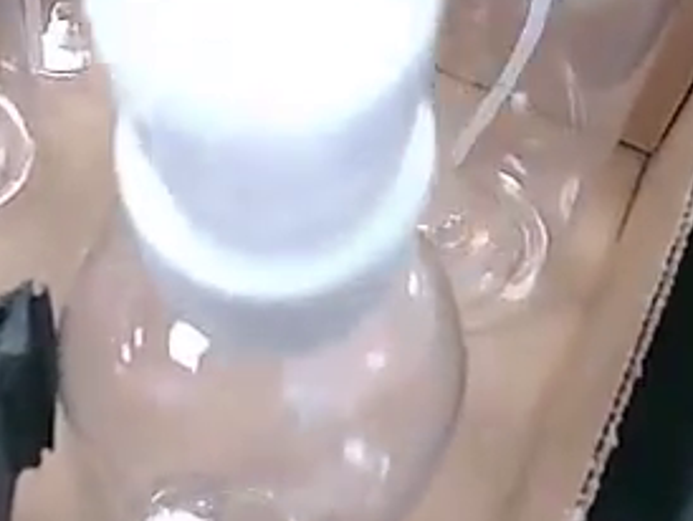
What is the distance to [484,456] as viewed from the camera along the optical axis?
8.70 inches

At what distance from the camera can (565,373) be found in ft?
0.744

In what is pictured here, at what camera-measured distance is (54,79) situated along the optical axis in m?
0.257

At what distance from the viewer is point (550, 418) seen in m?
0.218

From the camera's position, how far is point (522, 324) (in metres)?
0.236

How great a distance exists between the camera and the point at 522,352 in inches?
9.16

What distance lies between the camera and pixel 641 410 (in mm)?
230
